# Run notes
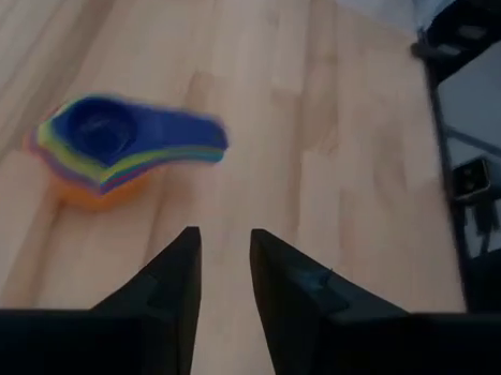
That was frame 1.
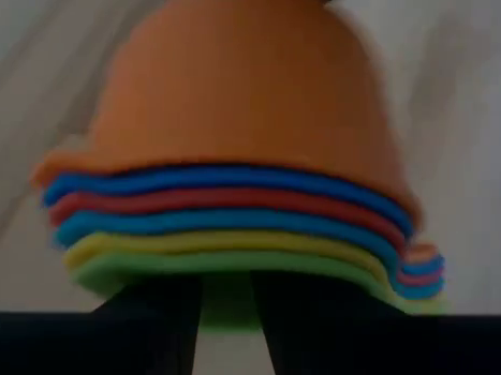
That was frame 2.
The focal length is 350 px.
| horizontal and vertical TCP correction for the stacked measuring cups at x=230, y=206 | left 4 mm and up 29 mm |
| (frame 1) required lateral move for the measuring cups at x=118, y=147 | left |
